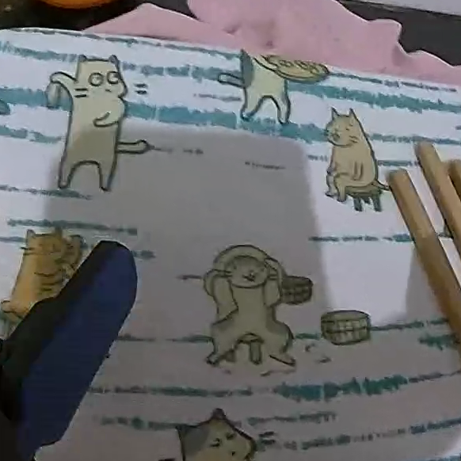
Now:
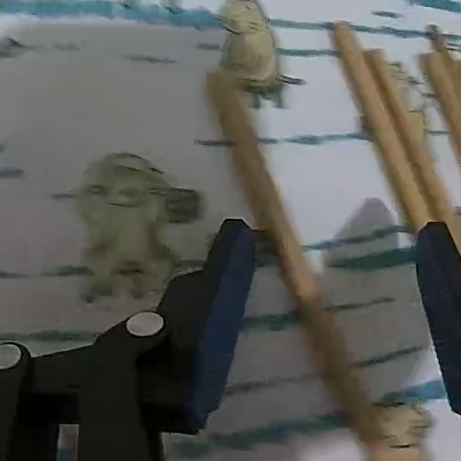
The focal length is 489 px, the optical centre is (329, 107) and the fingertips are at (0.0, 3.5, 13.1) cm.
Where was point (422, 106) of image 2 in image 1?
out of view
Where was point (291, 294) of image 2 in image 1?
[385, 364]
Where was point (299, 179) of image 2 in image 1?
[394, 270]
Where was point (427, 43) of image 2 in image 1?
out of view
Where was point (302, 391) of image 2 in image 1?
[390, 445]
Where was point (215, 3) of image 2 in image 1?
[322, 120]
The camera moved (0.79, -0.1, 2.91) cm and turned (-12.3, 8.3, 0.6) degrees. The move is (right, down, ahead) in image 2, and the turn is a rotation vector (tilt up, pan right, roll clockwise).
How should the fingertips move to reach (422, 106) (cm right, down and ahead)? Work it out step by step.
In image 1: out of view, so can't triangulate
Depth by eye ≈ 18.5 cm
Right of the camera = (x - centre x) · depth / focal length = (422 - 329) · 18.5 / 489 = 3.5 cm
Down from the camera = (y - centre y) · depth / focal length = (106 - 107) · 18.5 / 489 = 0.0 cm
From the fingertips = (right, down, depth) - fingertips = (3.5, 0.0, 18.5) - (0.0, 3.5, 13.1) = (3.5, -3.5, 5.4) cm
Between the fingers? no
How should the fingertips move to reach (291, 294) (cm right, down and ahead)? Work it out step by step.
In image 1: (385, 364)
Lens distortion: too large to triangulate
Depth by eye ≈ 12.9 cm
Right of the camera ≈ -1.1 cm
Down from the camera ≈ 5.2 cm
From the fingertips = (right, down, depth) - fingertips = (-1.1, 5.2, 12.9) - (0.0, 3.5, 13.1) = (-1.1, 1.7, -0.2) cm
Between the fingers? maybe
